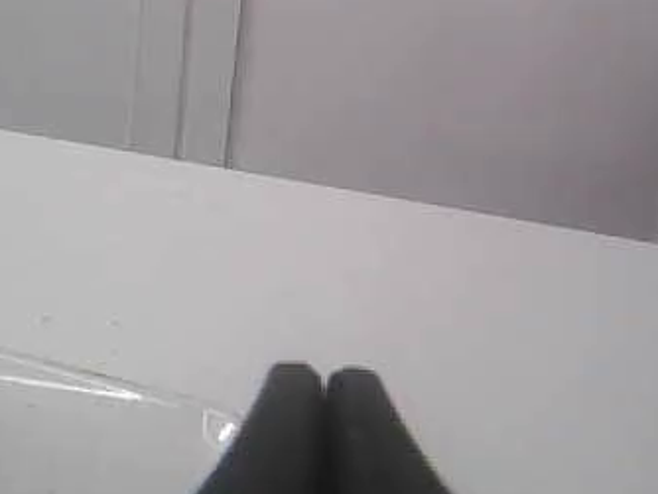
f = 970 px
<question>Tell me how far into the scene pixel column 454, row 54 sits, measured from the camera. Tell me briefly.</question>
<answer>The scene depth at pixel column 454, row 54 is 1130 millimetres.</answer>
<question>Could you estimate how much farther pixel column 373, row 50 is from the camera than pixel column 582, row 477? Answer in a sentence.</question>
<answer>Behind pixel column 582, row 477, at a greater camera distance, sits pixel column 373, row 50, by 666 millimetres.</answer>
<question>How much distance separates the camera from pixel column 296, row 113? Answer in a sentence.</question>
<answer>Along the camera's viewing axis, pixel column 296, row 113 is 1187 millimetres out.</answer>
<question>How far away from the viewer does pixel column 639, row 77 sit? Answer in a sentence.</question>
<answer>Measured from the camera, pixel column 639, row 77 is 1121 millimetres away.</answer>
